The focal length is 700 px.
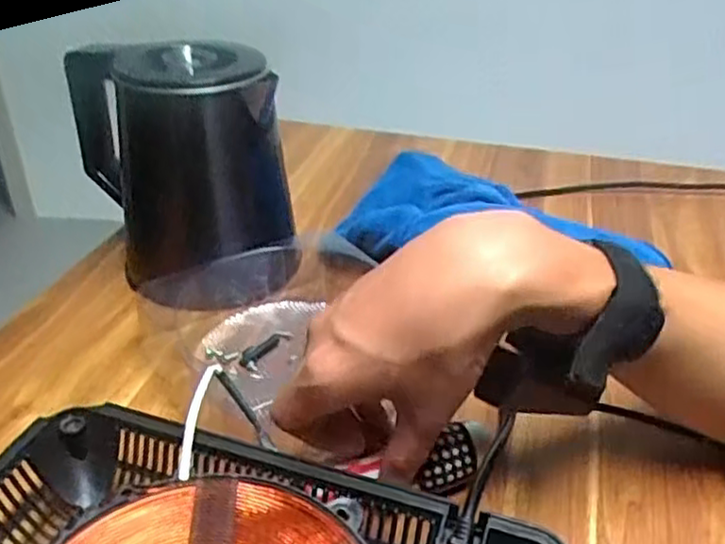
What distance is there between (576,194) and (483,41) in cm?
29.3

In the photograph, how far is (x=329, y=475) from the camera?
34.4 centimetres

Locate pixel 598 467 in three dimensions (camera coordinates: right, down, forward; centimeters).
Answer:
(14.0, 11.5, 41.2)

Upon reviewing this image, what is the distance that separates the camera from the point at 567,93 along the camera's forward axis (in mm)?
584

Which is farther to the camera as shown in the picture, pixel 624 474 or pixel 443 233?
pixel 624 474

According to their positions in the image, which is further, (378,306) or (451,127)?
(451,127)

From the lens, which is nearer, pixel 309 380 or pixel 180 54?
pixel 309 380

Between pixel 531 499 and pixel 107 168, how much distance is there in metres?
0.44

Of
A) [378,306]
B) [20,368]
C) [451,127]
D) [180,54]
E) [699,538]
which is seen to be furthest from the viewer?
[451,127]

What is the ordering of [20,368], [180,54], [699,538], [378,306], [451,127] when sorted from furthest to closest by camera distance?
1. [451,127]
2. [180,54]
3. [20,368]
4. [699,538]
5. [378,306]

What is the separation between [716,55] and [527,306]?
348 mm

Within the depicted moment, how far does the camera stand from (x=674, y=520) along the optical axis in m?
0.38

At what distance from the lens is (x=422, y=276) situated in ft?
1.01

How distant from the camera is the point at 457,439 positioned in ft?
1.26

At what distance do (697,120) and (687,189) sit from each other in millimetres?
99

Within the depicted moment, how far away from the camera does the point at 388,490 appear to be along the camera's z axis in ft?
1.09

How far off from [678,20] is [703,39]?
60 mm

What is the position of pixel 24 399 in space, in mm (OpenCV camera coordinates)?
(-225, 85, 464)

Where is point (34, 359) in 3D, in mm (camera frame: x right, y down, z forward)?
(-235, 63, 499)

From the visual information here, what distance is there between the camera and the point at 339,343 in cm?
31.9

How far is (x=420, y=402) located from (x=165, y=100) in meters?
0.31

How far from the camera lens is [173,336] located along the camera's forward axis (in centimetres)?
51.9

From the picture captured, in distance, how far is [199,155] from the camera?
52.8 centimetres
